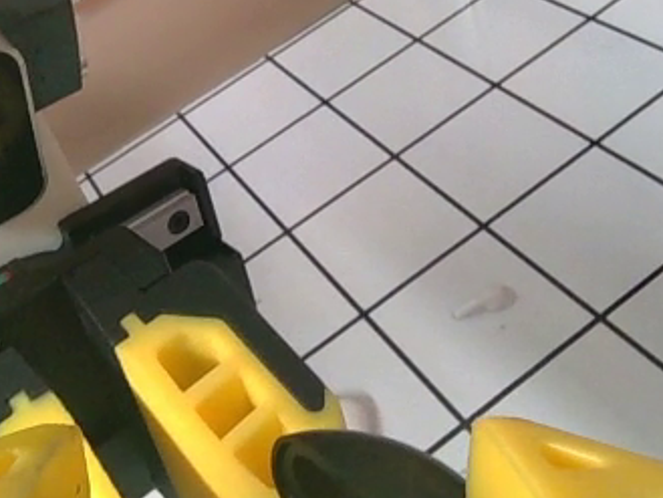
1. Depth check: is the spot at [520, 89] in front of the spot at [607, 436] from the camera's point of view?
No.
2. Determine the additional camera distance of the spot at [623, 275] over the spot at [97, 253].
Something like 329 millimeters.
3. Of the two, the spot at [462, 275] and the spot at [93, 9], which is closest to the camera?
The spot at [462, 275], I think.
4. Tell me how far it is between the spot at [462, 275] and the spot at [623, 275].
My estimate is 95 millimeters.
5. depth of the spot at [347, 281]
546 millimeters or so.
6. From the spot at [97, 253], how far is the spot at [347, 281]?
Somewhere around 389 millimeters.
